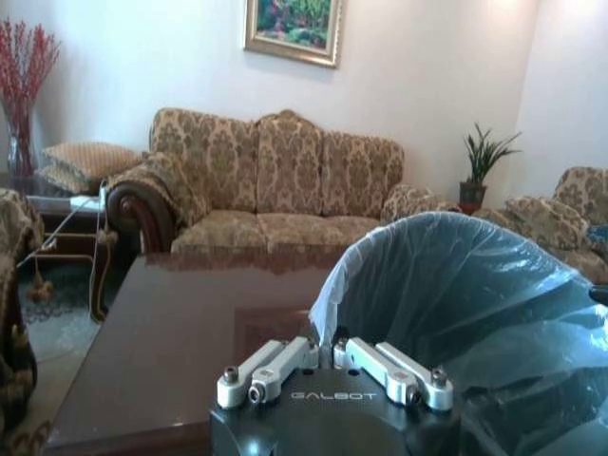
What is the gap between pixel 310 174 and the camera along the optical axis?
249.5cm

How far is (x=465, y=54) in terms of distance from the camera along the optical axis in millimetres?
3067

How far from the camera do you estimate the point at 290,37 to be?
257.2cm

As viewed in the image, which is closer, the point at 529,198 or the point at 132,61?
the point at 529,198

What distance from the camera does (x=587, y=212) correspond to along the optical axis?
2.036m

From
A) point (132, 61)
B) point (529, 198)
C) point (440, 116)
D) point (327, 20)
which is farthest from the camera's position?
point (440, 116)

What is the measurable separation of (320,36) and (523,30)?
7.394 feet

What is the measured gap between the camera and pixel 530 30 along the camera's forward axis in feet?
10.598

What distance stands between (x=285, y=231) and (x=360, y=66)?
152.4 centimetres

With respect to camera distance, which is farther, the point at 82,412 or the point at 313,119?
the point at 313,119

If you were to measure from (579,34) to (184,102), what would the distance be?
3581mm

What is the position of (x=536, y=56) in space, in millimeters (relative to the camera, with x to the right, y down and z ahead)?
(2416, -1365, 3227)

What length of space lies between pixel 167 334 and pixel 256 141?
5.638 feet

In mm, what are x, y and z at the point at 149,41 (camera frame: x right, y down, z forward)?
(-1179, -1056, 2303)

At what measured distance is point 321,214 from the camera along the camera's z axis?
2.533 m

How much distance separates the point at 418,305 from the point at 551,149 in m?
3.668

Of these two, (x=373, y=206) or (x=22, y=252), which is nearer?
(x=22, y=252)

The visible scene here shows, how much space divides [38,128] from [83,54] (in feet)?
1.682

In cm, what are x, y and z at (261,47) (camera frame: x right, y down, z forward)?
(-37.1, -111.4, 252.2)

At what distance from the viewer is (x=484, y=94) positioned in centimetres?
321.7

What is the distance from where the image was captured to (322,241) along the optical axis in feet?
6.374

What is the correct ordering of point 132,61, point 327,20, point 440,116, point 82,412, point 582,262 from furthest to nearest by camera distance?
point 440,116, point 327,20, point 132,61, point 582,262, point 82,412

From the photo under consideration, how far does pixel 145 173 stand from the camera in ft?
5.800
